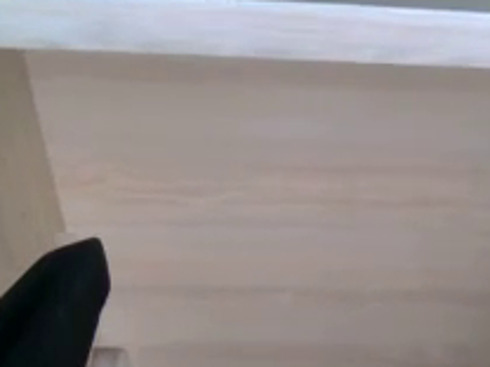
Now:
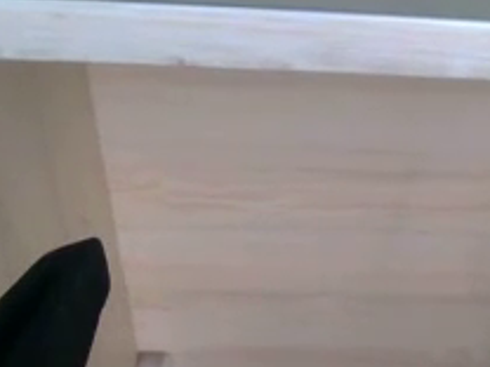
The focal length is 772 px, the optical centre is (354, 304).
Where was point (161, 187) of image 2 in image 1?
[102, 180]
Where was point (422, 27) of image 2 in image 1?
[169, 1]
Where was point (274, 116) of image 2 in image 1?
[212, 109]
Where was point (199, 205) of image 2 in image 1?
[142, 199]
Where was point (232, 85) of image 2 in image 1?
[167, 79]
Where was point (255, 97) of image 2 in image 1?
[191, 90]
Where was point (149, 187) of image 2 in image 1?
[90, 180]
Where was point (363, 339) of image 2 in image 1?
[317, 335]
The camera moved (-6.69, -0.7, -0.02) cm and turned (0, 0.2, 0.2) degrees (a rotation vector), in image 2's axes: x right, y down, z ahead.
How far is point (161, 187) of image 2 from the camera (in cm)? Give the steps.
Match in image 1: (102, 180)
Lens distortion: small
Corrected for the turn = (102, 180) rotated by (0, -0.2, -0.2) degrees = (99, 181)
Disparity in x = 99 − 161 = -62 px
Pixels from centre = 99 − 354 = -255 px
Depth = (focal length × move right − pixels from centre × move ahead) ÷ disparity = (772 × (-6.69) − (-255) × (-0.02)) ÷ (-62) = (-5164.68 − 5.1) ÷ (-62) = -5169.78 ÷ (-62) = 83.4 cm
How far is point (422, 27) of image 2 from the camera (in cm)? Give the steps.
Match in image 1: (169, 1)
Lens distortion: too large to triangulate
Estimated depth ≈ 19.9 cm
